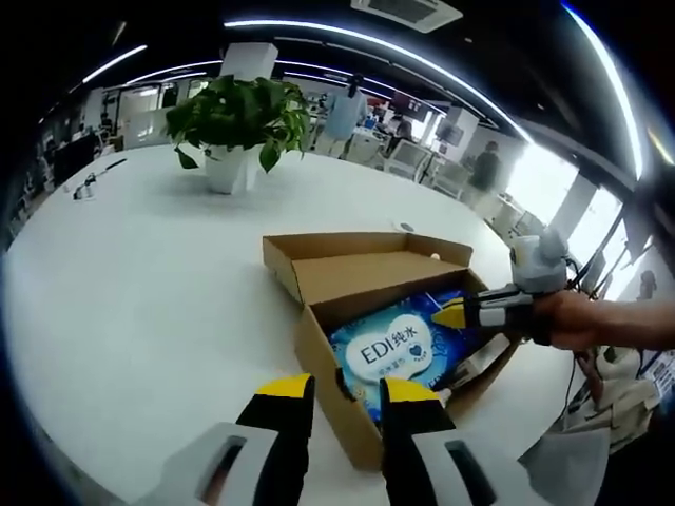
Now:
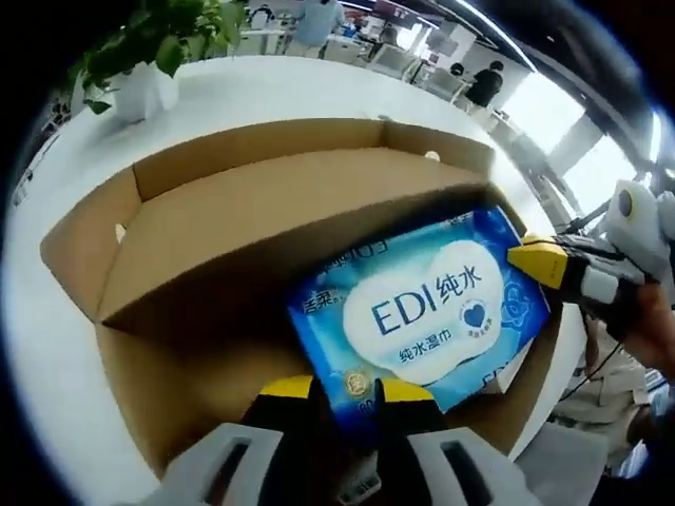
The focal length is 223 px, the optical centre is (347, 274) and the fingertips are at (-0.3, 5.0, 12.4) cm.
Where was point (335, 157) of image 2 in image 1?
[375, 258]
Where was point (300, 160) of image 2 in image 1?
[352, 259]
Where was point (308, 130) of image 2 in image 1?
[360, 240]
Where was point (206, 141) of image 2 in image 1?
[293, 239]
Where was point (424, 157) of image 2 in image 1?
[430, 257]
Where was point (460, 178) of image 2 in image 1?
[450, 269]
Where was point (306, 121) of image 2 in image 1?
[359, 234]
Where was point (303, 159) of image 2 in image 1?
[354, 258]
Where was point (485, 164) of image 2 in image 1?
[467, 259]
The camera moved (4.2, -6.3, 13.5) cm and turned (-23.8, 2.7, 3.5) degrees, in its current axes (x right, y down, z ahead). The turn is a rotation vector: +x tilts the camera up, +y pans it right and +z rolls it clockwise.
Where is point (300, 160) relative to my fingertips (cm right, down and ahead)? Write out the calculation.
Same point in image 1: (352, 259)
Lens distortion: too large to triangulate
Depth ≈ 17.5 cm
Right of the camera ≈ -4.2 cm
Down from the camera ≈ -10.1 cm
From the fingertips = (right, down, depth) − fingertips = (-4.2, -10.1, 17.5) − (-0.3, 5.0, 12.4) = (-3.9, -15.1, 5.1) cm
Between the fingers? no
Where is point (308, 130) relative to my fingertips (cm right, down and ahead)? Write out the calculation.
Same point in image 1: (360, 240)
Lens distortion: too large to triangulate
Depth ≈ 19.2 cm
Right of the camera ≈ -4.0 cm
Down from the camera ≈ -14.9 cm
From the fingertips = (right, down, depth) − fingertips = (-4.0, -14.9, 19.2) − (-0.3, 5.0, 12.4) = (-3.7, -19.9, 6.8) cm
Between the fingers? no
